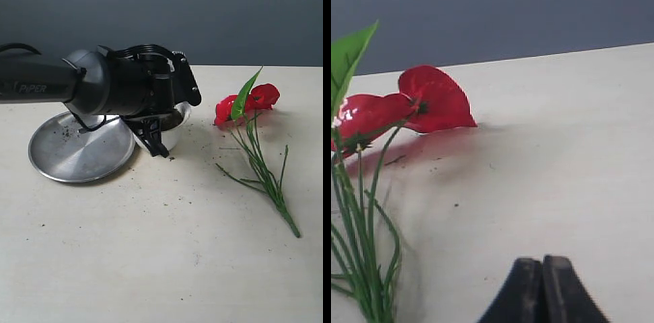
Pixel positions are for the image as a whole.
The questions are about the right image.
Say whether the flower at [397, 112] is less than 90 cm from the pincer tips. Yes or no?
Yes.
